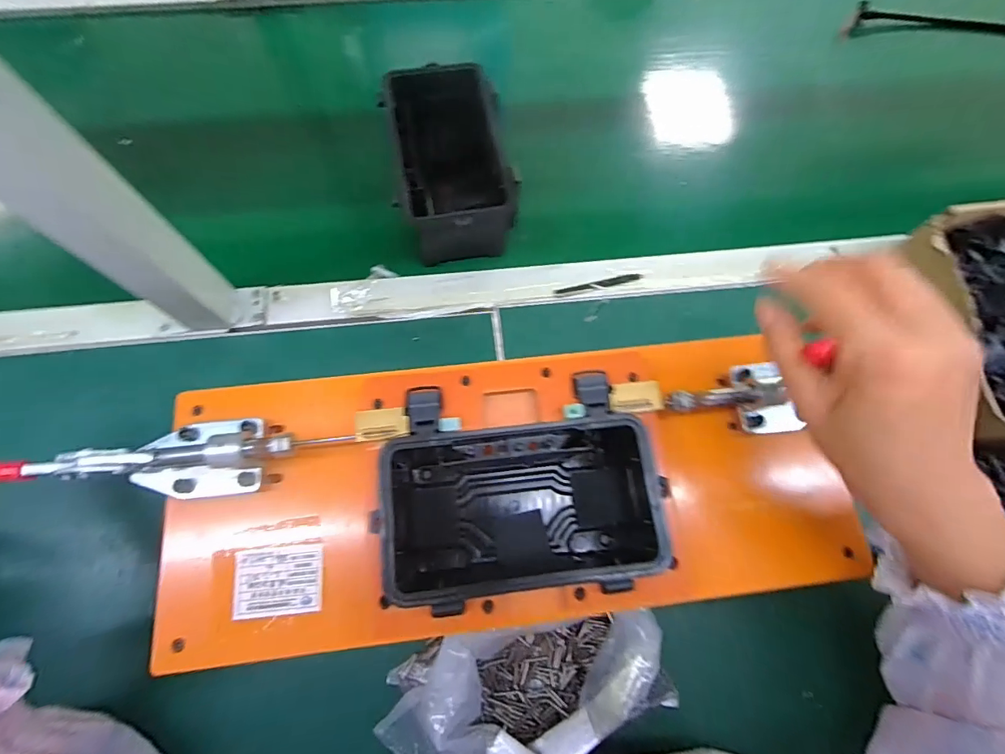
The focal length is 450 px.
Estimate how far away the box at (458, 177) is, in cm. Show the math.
Opposite edges: (434, 63), (467, 259)
True size ≈ 19.5 cm
Apparent size = √((467 − 434)² + (259 − 63)²) = 199 px
Distance from the camera = focal length × true size ÷ apparent size = 450 × 19.5 ÷ 199 = 44.1 cm
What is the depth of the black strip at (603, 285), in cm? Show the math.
Opposite edges: (554, 295), (643, 275)
True size ≈ 9.0 cm
Apparent size = √((643 − 554)² + (295 − 275)²) = 91 px
Distance from the camera = focal length × true size ÷ apparent size = 450 × 9.0 ÷ 91 = 44.5 cm
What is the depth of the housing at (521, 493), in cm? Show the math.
Opposite edges: (371, 525), (667, 525)
True size ≈ 21.1 cm
Apparent size = 667 − 371 = 296 px
Distance from the camera = focal length × true size ÷ apparent size = 450 × 21.1 ÷ 296 = 32.1 cm
